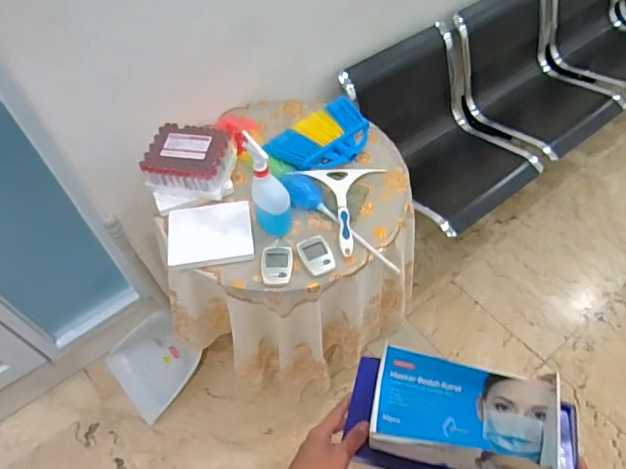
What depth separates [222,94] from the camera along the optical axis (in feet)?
4.30

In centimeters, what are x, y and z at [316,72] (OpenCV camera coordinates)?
(1.1, -47.0, 135.9)

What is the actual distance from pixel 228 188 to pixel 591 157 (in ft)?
5.41

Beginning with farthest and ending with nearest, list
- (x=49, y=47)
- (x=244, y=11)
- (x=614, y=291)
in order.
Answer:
(x=614, y=291) → (x=244, y=11) → (x=49, y=47)

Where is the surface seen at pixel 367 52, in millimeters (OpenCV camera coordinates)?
(163, -547, 1406)

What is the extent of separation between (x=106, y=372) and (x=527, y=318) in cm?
143.8

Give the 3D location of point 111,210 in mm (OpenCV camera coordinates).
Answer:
(-526, -63, 1224)

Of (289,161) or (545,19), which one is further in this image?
(545,19)

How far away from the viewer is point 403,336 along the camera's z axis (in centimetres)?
159.5

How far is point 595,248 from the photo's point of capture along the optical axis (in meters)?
1.75

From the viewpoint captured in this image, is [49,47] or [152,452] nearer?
[49,47]

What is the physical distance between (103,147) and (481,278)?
51.28 inches

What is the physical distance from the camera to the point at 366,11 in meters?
1.36

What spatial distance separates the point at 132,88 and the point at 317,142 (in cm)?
49.3

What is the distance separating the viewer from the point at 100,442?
1446 millimetres

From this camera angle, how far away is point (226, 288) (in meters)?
0.94

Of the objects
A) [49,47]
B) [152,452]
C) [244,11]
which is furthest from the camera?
[152,452]

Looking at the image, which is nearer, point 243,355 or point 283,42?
point 243,355

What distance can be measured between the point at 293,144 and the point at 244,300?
1.293 feet

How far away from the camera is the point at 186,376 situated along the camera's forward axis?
152.0cm

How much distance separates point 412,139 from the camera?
163.0 cm

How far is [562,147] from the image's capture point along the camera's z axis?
58.79 inches

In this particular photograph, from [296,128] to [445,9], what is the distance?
0.76m
